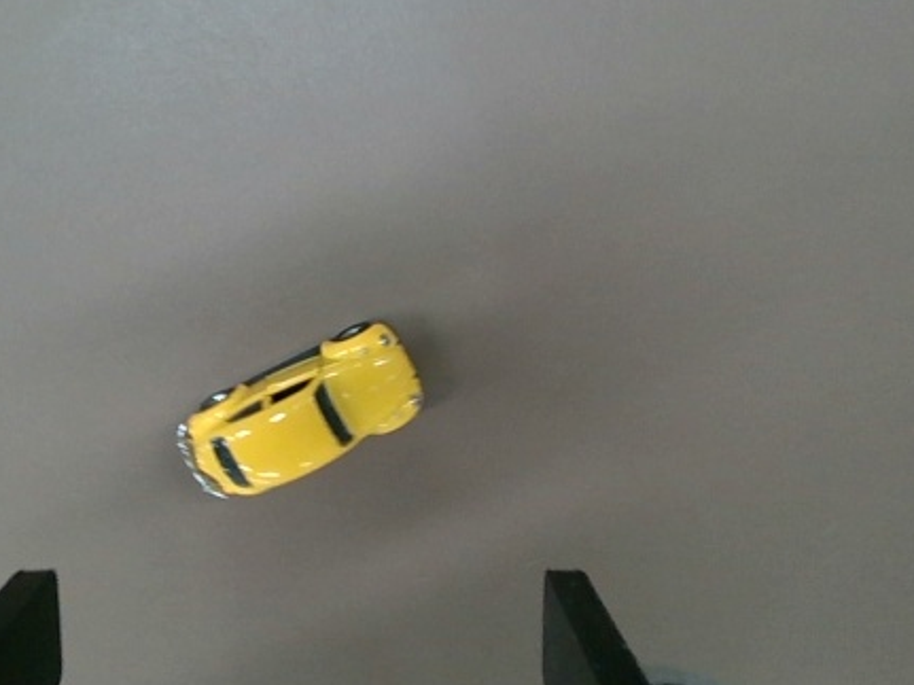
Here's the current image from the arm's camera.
[request] Guess the length of the car.
A. 37.5 cm B. 10.7 cm C. 70.2 cm D. 20.1 cm
[reply] B. 10.7 cm
[request] Does the car measure less than 3 cm from side to side?
A. Yes B. No
[reply] B. No
[request] Estimate the distance from the camera to the car.
A. 34.4 cm B. 10.0 cm C. 5.4 cm D. 18.5 cm
[reply] A. 34.4 cm
